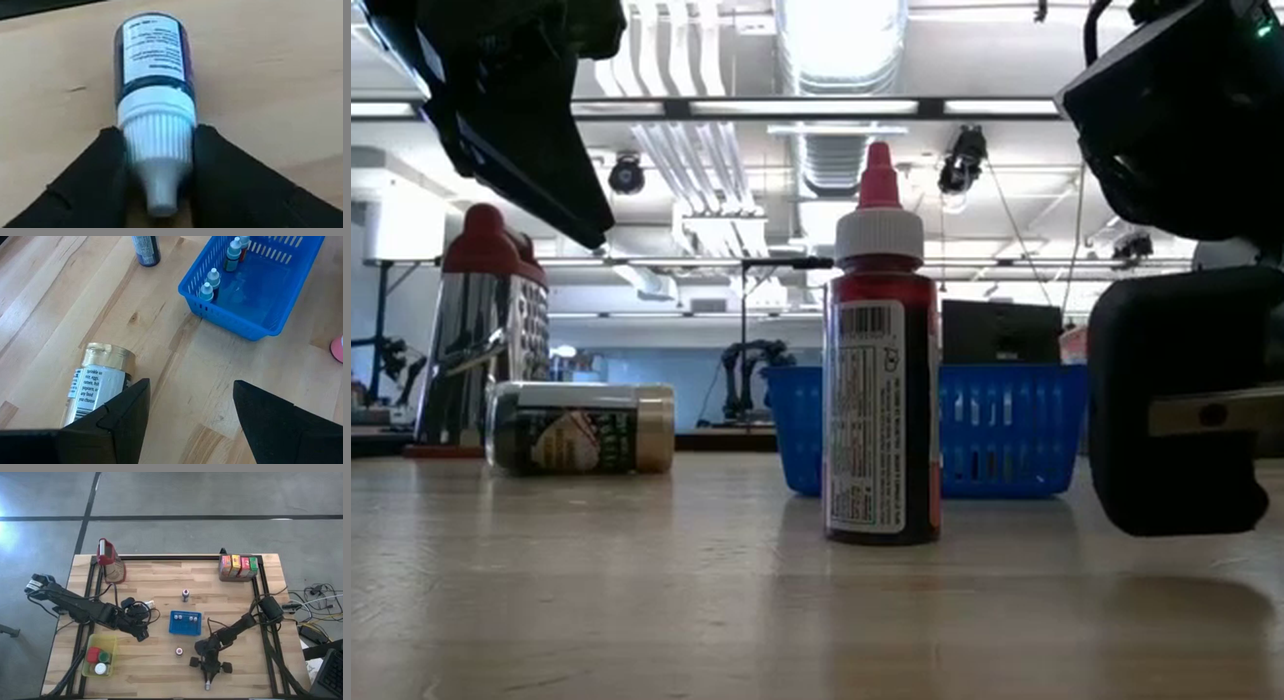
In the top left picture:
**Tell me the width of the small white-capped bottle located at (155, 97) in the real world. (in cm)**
The small white-capped bottle located at (155, 97) is approximately 1.7 centimeters in width.

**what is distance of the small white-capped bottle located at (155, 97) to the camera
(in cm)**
The depth of the small white-capped bottle located at (155, 97) is 10.4 centimeters.

